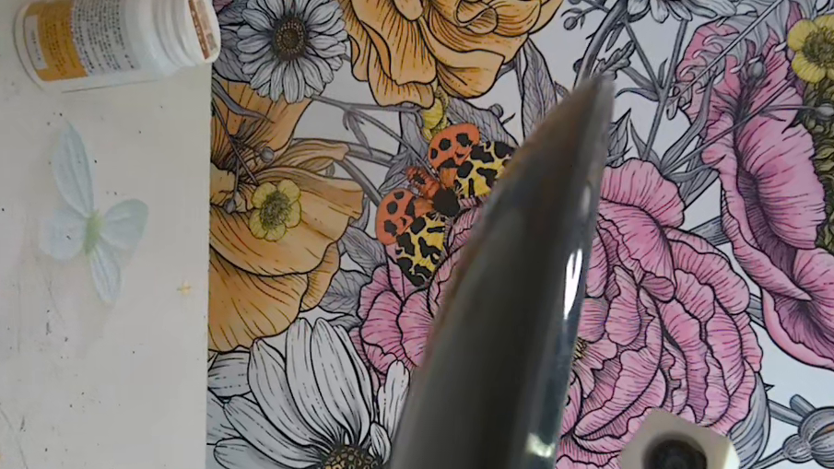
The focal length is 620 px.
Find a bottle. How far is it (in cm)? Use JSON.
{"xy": [113, 36], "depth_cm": 34.2}
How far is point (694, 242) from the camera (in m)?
0.557
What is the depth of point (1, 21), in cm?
34.8
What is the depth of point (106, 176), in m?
0.437
